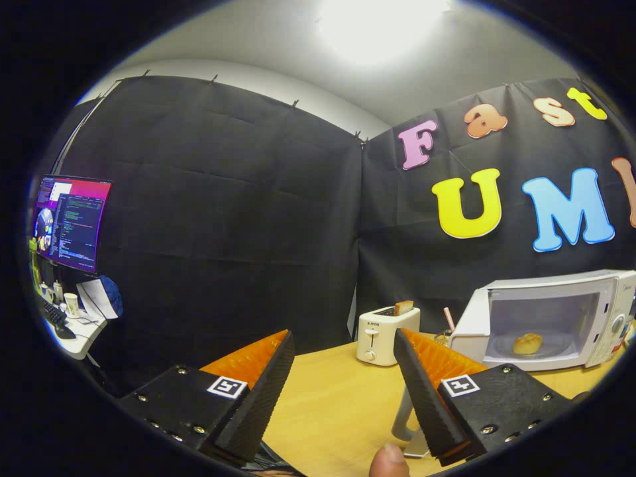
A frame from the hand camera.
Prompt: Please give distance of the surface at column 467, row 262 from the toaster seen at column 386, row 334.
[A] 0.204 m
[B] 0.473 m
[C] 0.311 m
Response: [B] 0.473 m

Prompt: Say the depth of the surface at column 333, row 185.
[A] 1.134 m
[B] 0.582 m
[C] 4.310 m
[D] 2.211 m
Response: [A] 1.134 m

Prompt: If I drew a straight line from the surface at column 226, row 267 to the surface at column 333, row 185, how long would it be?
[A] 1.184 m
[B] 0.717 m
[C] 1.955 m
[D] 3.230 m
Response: [B] 0.717 m

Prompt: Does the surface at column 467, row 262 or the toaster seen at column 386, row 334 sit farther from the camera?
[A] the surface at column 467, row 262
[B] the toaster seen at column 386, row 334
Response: [A] the surface at column 467, row 262

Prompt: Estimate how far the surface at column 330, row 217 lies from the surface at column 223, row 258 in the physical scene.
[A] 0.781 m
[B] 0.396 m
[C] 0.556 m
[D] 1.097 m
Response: [C] 0.556 m

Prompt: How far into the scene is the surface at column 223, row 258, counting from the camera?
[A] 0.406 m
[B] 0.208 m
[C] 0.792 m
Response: [C] 0.792 m

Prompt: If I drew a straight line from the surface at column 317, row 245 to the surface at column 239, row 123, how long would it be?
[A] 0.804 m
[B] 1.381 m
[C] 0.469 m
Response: [A] 0.804 m

